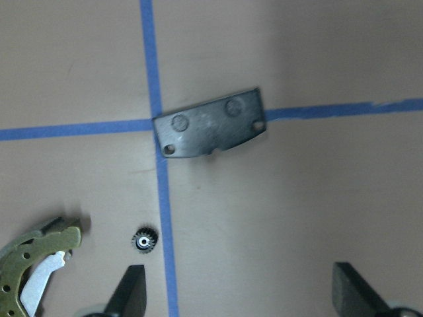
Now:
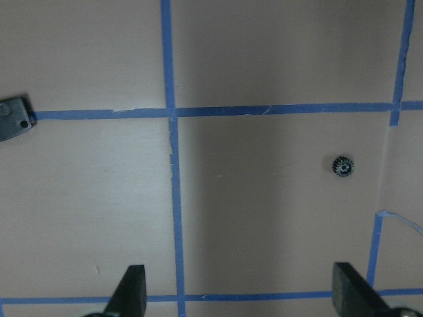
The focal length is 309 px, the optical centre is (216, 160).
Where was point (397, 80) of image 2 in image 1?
out of view
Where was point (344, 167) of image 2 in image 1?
out of view
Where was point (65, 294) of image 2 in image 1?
out of view
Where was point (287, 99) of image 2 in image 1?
out of view
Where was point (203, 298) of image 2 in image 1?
out of view
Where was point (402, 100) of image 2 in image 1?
out of view
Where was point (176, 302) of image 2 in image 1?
out of view
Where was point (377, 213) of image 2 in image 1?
out of view
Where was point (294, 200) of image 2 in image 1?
out of view
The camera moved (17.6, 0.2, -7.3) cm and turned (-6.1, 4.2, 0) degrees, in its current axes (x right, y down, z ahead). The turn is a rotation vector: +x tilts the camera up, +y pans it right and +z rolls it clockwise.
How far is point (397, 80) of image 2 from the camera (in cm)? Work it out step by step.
Same point in image 1: out of view, so can't triangulate
Depth by eye ≈ 34.2 cm
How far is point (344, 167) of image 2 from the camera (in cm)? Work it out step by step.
Same point in image 1: out of view, so can't triangulate
Depth by eye ≈ 37.6 cm
